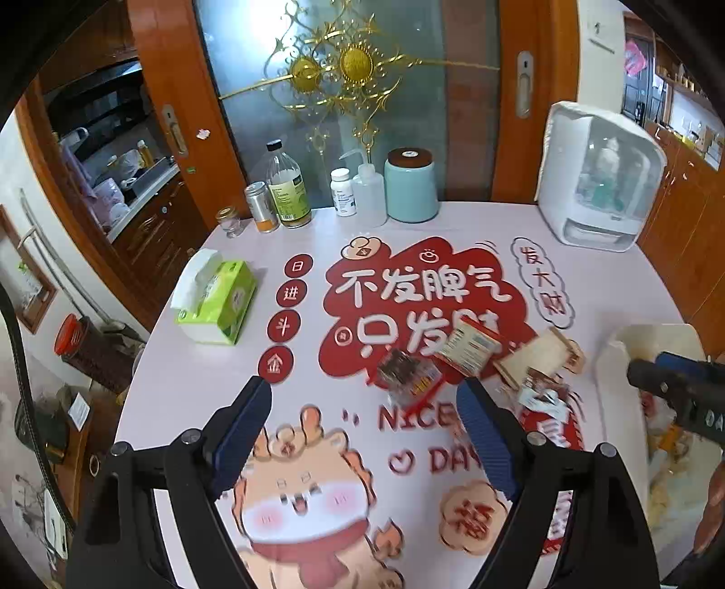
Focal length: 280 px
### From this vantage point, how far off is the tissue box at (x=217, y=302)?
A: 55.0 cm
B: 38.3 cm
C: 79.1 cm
B

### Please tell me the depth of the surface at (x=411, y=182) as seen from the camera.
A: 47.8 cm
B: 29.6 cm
A

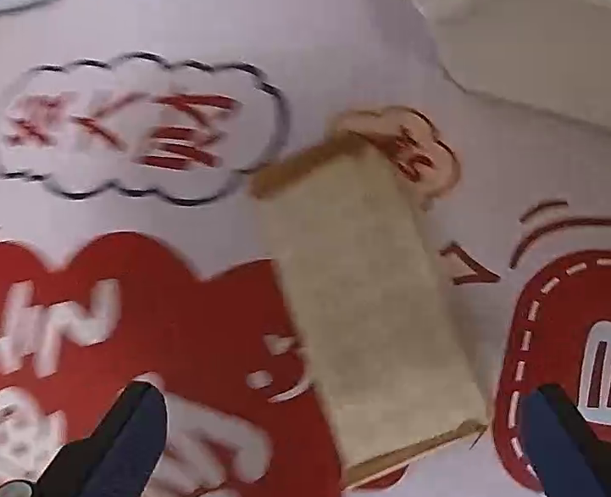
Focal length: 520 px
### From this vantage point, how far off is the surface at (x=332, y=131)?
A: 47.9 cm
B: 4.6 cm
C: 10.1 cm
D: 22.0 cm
D

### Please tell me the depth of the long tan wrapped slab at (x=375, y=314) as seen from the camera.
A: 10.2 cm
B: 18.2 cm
B

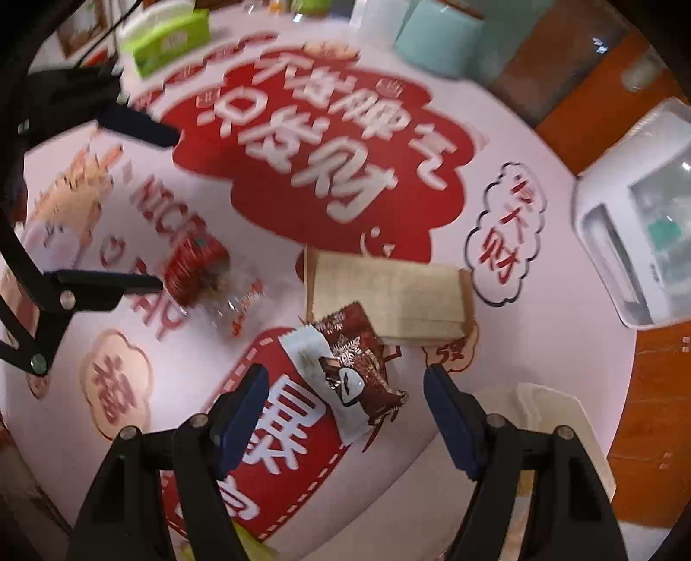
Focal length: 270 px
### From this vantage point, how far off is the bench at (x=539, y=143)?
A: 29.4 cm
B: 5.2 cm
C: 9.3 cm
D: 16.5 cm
A

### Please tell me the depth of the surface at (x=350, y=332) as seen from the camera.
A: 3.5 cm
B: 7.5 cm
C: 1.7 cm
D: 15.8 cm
D

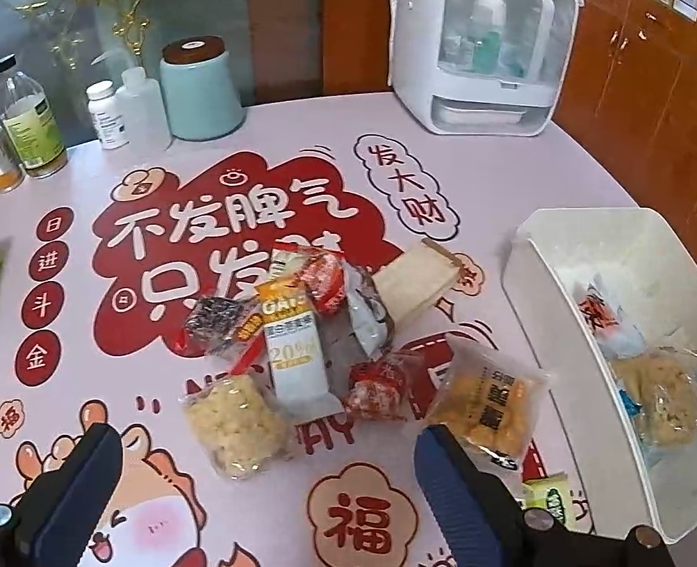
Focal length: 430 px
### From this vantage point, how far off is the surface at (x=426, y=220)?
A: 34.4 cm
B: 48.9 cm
B

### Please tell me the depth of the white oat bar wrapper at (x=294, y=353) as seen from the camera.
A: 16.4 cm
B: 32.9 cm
B

